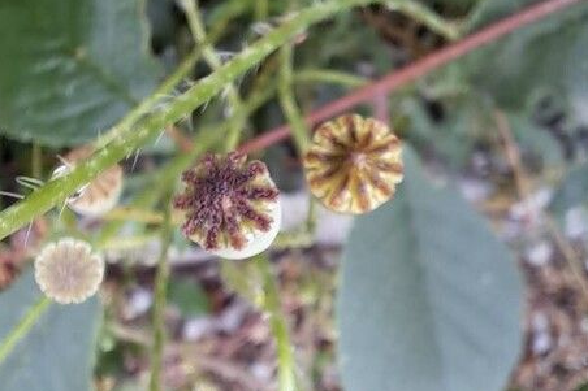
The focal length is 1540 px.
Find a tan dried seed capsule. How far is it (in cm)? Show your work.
Position in the image: (354, 164)
Edges: (328, 208), (379, 121)
Span in pixels = √((379 − 328)² + (208 − 121)²) = 101 px
Physical span ≈ 1.4 cm
Depth = focal length × physical span ÷ span in pixels = 1540 × 1.4 ÷ 101 = 21.3 cm
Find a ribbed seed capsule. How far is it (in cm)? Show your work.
Position in the image: (229, 205)
Edges: (194, 166), (267, 247)
Span in pixels = √((267 − 194)² + (247 − 166)²) = 109 px
Physical span ≈ 1.4 cm
Depth = focal length × physical span ÷ span in pixels = 1540 × 1.4 ÷ 109 = 19.8 cm
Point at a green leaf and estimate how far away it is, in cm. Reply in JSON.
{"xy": [427, 315], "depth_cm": 28.6}
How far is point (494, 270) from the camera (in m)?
0.290
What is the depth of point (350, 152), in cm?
20.7
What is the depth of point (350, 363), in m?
0.281
